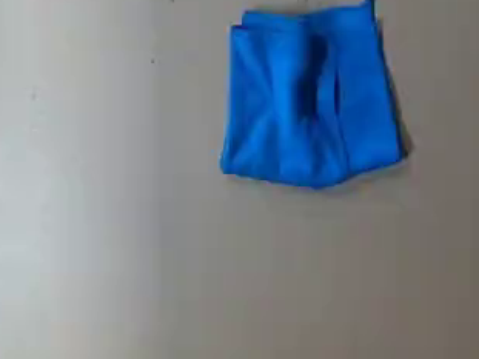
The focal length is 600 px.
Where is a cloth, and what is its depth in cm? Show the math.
Position in the image: (313, 119)
Endpoints: (230, 86), (383, 62)
Size in the image = √((383 − 230)² + (86 − 62)²) = 155 px
True size ≈ 13.8 cm
Distance = focal length × true size ÷ size in the image = 600 × 13.8 ÷ 155 = 53.4 cm
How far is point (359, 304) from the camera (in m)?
0.591
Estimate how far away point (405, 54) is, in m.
0.532
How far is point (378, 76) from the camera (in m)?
0.531
